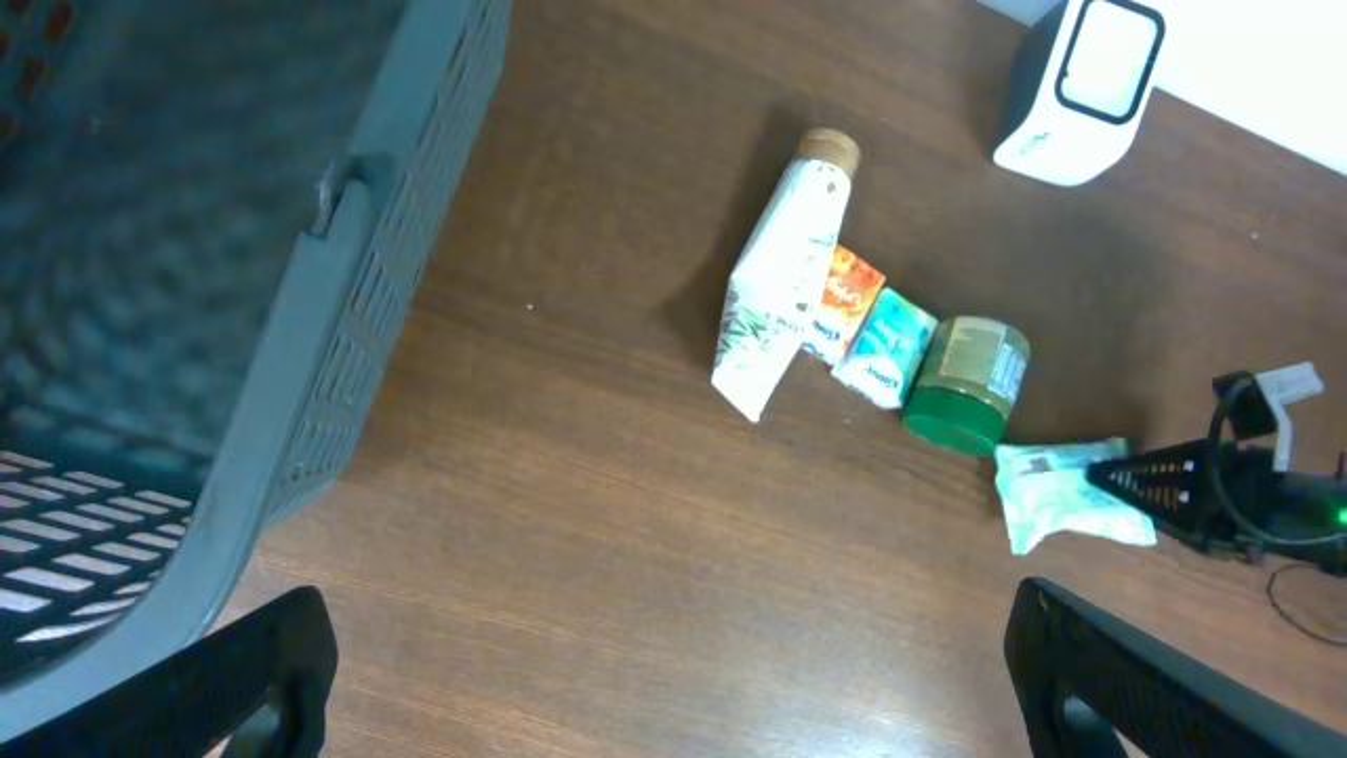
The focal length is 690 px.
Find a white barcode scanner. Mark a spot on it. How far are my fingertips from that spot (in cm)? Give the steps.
Where the fingertips would meet: at (669, 622), depth ≈ 9.5 cm
White barcode scanner: at (1082, 83), depth ≈ 51.0 cm
Forward = object depth − fingertip depth = 51.0 − 9.5 = 41.5 cm
Right of the fingertips ≈ 30.7 cm
Down from the fingertips ≈ -25.7 cm
Total distance = √(forward² + right² + down²) = √(41.5² + 30.7² + (-25.7)²) = 57.7 cm
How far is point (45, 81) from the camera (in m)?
0.392
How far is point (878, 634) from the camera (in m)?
0.494
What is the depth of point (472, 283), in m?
0.464
